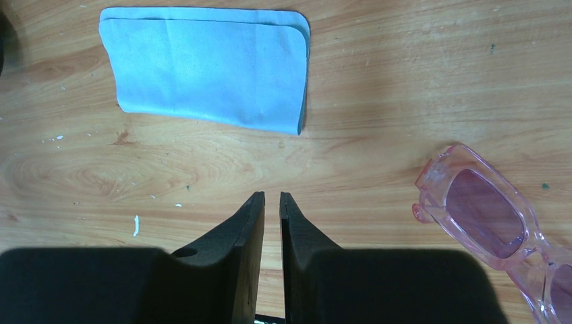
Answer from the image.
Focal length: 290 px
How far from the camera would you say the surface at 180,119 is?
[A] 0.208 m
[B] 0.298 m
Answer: A
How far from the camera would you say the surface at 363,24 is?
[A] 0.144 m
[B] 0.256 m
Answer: A
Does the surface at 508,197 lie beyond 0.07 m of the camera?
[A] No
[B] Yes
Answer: B
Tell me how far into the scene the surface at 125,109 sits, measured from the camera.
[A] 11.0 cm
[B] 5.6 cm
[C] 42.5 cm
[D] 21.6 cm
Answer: D
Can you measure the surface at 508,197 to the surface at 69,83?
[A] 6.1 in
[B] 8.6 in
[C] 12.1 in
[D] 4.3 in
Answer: C
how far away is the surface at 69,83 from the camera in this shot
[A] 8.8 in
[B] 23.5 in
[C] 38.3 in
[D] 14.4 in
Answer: A
